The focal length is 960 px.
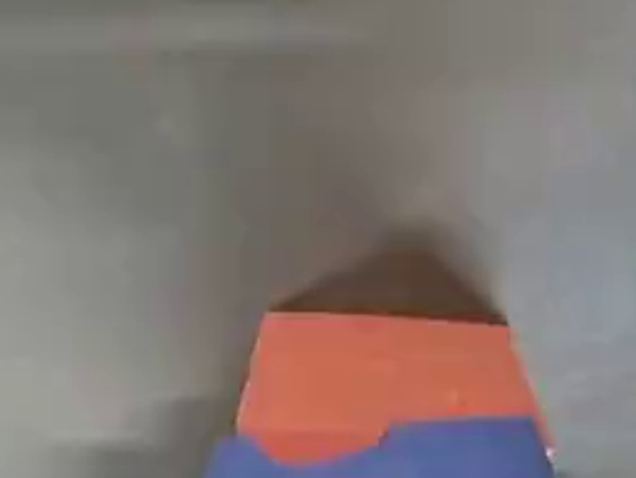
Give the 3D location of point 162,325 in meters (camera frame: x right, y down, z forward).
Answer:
(-0.037, 0.021, 0.237)

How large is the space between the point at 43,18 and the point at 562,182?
0.122m

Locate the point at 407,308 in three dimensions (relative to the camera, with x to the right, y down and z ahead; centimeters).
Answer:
(2.2, 1.7, 23.1)

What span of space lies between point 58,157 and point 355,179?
6.8 centimetres

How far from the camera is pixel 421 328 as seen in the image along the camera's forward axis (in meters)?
0.224

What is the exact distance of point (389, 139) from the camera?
0.220 meters

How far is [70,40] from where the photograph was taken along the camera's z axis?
219 millimetres

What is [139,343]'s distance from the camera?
23.9 cm

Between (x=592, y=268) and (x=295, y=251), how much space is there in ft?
0.234

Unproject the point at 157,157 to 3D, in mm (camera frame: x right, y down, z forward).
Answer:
(-36, -19, 225)

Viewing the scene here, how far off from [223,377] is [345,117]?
0.071 meters

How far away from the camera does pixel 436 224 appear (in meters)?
0.225

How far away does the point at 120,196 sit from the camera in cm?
22.9

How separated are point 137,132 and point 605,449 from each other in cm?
13.9

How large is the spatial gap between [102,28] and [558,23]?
101 mm

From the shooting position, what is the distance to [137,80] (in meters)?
0.221

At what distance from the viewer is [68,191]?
22.9 cm

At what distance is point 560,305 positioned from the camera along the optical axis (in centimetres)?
22.9
